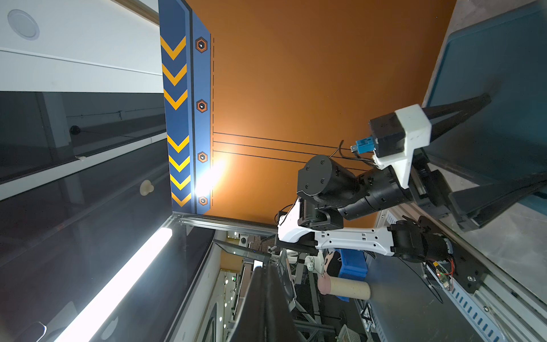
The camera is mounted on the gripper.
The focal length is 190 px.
In the real scene, the point at (42, 28) and the point at (166, 14) are separated by 1.31 m, point to point.
Seen from the camera, the point at (166, 14) lies at a depth of 0.63 m.
The point at (445, 322) is at a depth of 0.47 m.
The vector from the point at (130, 27) to the point at (463, 258) has a length of 2.65 m.
The depth of the point at (463, 258) is 0.44 m.
